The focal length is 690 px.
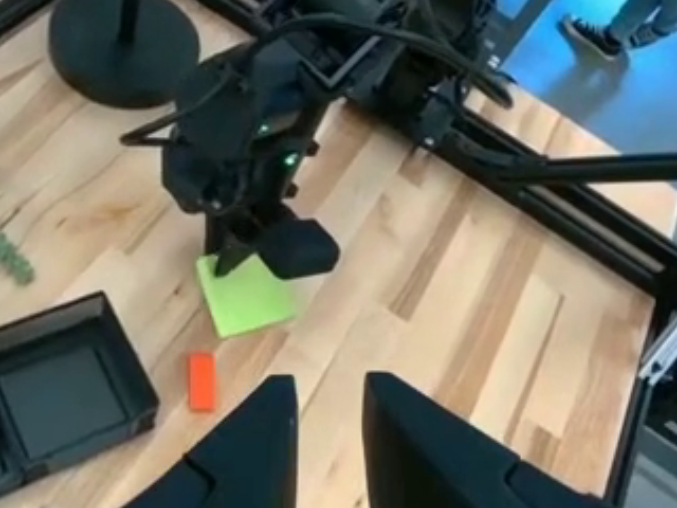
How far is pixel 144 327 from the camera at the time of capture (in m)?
0.561

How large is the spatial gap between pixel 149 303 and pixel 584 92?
2.261 m

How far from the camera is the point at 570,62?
2.566 metres

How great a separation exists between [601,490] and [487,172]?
347mm

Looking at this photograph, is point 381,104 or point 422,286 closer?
point 422,286

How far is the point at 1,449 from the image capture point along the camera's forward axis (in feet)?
1.532

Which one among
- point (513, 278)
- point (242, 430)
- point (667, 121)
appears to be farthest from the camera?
point (667, 121)

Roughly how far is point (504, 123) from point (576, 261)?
0.632ft

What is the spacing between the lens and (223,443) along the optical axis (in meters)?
0.077

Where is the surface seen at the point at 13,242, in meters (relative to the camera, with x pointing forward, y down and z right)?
(0.558, -0.010, -0.276)

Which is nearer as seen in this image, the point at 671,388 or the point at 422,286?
the point at 422,286

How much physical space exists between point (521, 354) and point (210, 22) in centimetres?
49.4

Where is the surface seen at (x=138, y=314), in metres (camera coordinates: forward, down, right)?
(0.566, 0.051, -0.170)

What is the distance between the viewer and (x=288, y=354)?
59.8 centimetres

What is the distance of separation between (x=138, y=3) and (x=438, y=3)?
11.22 inches

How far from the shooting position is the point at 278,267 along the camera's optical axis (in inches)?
20.78

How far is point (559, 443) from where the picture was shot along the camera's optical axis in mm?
652

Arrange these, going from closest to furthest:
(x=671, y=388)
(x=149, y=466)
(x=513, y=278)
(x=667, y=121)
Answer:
(x=149, y=466) → (x=513, y=278) → (x=671, y=388) → (x=667, y=121)

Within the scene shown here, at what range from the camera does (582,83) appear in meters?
2.522

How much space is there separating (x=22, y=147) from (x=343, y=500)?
0.423m

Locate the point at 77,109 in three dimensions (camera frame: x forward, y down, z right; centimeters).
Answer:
(65.3, -14.1, -25.5)

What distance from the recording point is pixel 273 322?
60.8 centimetres
